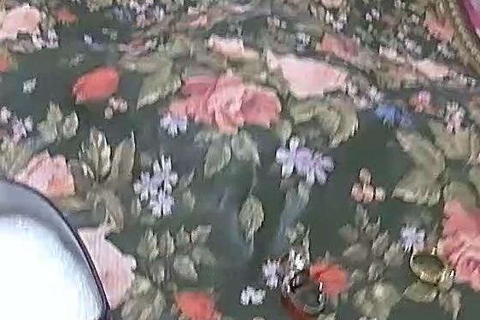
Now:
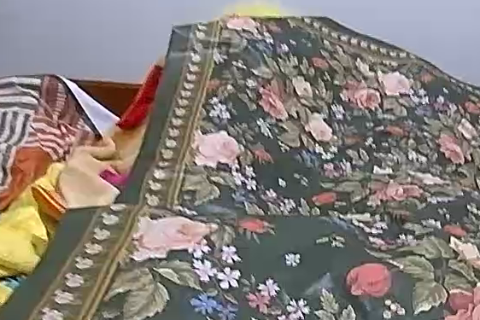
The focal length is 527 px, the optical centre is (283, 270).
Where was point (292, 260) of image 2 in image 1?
[28, 88]
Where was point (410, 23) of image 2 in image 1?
out of view
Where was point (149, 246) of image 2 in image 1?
out of view
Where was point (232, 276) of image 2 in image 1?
out of view
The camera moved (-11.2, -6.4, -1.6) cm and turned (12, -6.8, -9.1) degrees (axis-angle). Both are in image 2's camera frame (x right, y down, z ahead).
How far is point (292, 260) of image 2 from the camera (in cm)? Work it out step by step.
In image 1: (28, 88)
Lens distortion: too large to triangulate
Depth by eye ≈ 33.3 cm
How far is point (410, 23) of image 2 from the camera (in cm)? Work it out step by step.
In image 1: out of view, so can't triangulate
Depth by eye ≈ 139.9 cm
